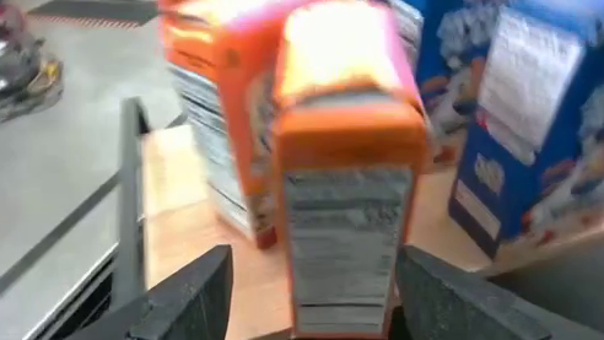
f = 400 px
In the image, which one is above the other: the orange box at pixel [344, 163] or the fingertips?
The orange box at pixel [344, 163].
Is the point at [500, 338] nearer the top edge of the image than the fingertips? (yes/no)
No.
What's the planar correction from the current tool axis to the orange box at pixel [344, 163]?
0.7 centimetres right / 2.6 centimetres up.
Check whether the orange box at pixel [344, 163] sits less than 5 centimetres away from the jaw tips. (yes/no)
Yes.
